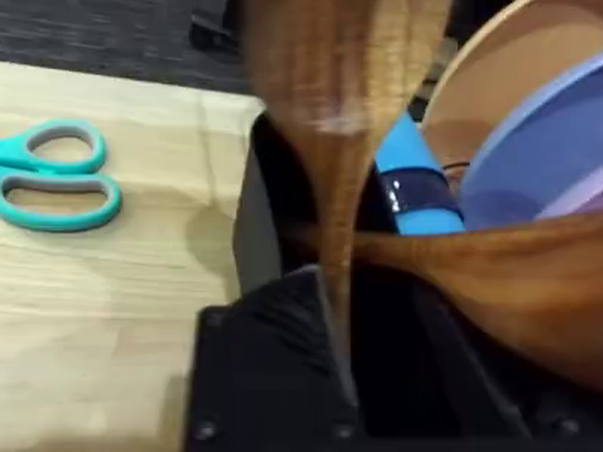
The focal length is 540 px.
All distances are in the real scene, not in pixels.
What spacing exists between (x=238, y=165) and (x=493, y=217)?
0.559ft

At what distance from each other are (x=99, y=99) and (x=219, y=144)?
8.8 cm

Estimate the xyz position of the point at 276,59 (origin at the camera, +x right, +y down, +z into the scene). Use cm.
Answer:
(-0.9, -5.5, 18.2)

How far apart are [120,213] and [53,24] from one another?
152.0cm

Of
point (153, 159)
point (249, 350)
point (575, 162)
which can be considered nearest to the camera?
point (249, 350)

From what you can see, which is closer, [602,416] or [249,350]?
[602,416]

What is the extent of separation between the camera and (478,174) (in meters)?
0.310

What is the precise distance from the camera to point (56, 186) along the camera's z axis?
0.319 m

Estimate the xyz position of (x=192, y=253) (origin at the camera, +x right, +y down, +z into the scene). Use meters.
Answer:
(-0.069, 0.017, 0.337)

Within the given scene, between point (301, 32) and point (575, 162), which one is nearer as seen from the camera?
point (301, 32)

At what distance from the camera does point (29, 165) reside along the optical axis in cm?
31.4

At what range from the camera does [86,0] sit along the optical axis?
1.680 m

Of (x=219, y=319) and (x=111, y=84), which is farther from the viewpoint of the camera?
(x=111, y=84)

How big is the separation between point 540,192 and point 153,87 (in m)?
0.267

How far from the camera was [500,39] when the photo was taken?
334 millimetres

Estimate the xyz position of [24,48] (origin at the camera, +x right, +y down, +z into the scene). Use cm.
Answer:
(-78.8, -50.5, 150.4)

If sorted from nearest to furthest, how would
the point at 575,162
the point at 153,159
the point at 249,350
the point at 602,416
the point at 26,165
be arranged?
the point at 602,416, the point at 249,350, the point at 26,165, the point at 575,162, the point at 153,159

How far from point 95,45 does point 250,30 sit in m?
1.616

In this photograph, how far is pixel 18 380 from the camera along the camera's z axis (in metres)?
0.262

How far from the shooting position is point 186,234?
13.46 inches

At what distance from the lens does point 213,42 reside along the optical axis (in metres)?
1.754

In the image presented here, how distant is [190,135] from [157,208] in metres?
0.069

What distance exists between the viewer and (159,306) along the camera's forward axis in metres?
0.311
